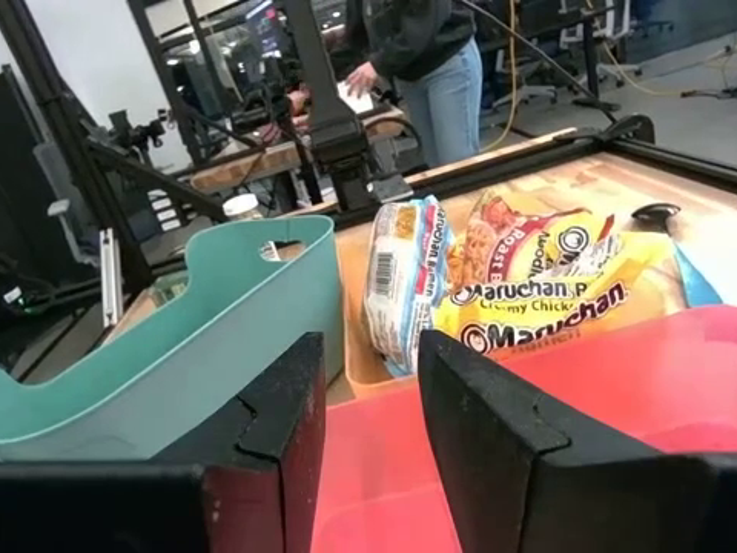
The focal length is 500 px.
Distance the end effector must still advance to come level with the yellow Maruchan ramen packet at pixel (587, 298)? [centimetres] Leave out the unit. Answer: 14.6
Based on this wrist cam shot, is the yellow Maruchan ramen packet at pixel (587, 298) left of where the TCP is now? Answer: No
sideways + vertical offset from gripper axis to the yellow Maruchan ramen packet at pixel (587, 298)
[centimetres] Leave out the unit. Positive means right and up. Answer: [12.2, -4.7]
